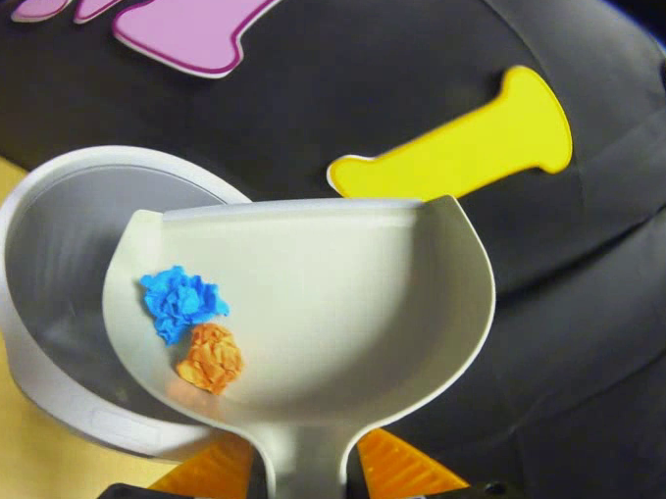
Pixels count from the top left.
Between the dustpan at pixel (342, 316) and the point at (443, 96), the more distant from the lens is the point at (443, 96).
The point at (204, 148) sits 35 centimetres from the camera.
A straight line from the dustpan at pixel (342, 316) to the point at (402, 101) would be 29 centimetres long.
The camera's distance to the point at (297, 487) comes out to 8 centimetres.
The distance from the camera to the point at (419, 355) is 16 centimetres.
